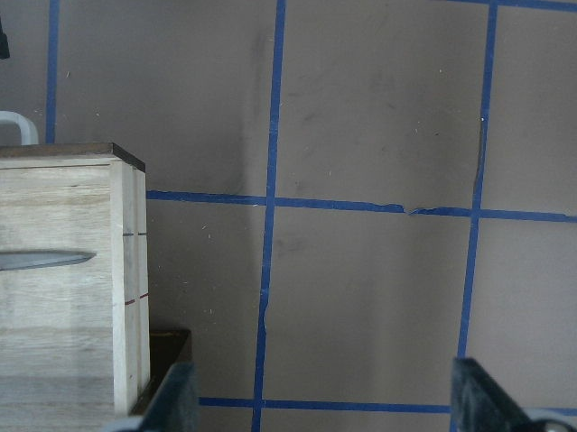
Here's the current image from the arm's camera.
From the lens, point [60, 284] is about 0.356 metres away.
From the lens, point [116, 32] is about 0.452 metres away.
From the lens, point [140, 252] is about 0.355 metres away.
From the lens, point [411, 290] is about 0.490 metres away.
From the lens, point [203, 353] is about 0.486 metres away.
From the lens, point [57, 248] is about 0.357 metres away.
